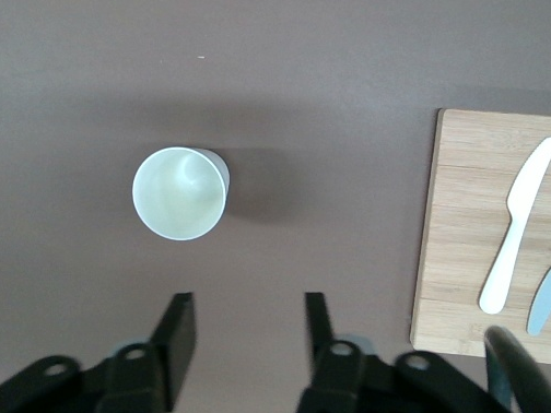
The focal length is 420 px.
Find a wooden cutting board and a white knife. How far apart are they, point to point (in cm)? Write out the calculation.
Wooden cutting board: pixel (483, 146), depth ≈ 38.1 cm
White knife: pixel (527, 184), depth ≈ 38.1 cm
Offset in the image plane ≈ 5.2 cm
Depth offset = 38.1 − 38.1 = 0.0 cm
Straight-line distance = √(offset in the image plane² + depth offset²) = √(5.2² + 0.0²) = 5.2 cm
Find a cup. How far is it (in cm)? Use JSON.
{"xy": [182, 184], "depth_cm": 40.8}
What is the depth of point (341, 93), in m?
0.396
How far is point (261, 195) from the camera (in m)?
0.413
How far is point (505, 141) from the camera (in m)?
0.379
